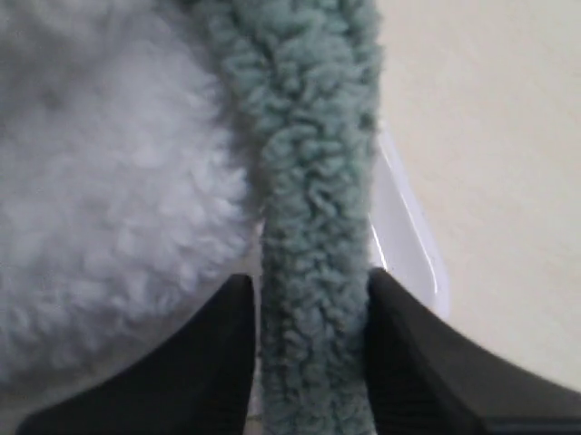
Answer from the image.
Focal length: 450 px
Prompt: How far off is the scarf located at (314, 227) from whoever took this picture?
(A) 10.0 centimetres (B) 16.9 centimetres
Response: (A) 10.0 centimetres

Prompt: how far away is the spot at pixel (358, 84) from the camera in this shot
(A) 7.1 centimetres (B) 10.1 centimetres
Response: (B) 10.1 centimetres

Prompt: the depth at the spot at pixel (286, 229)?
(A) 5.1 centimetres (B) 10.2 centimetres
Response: (B) 10.2 centimetres

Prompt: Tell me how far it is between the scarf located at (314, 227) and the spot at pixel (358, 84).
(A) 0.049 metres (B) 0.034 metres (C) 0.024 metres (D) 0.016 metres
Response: (B) 0.034 metres

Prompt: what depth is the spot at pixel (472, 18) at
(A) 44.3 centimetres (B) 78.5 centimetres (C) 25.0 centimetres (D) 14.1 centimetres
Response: (C) 25.0 centimetres

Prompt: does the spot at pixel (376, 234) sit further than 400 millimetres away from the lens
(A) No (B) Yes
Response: (A) No

